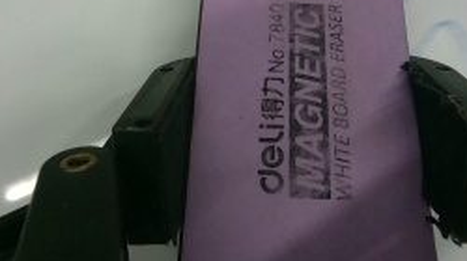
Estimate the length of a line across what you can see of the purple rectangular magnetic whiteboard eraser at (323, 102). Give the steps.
Physical span ≈ 4.5 cm
Edge pixels: (195, 102), (410, 102)
Span in pixels = 410 - 195 = 215 px
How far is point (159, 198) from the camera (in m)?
0.07
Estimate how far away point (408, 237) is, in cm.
7.5
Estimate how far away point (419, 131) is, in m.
0.08
